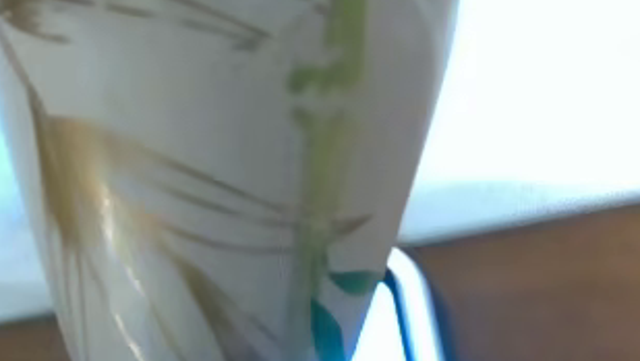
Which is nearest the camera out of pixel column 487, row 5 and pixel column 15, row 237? pixel column 487, row 5
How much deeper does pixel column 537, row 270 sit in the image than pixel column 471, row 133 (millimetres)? 54 millimeters
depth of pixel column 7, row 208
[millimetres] 325 millimeters
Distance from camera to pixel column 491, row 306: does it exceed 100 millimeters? yes
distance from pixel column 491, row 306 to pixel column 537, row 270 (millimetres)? 27 millimeters
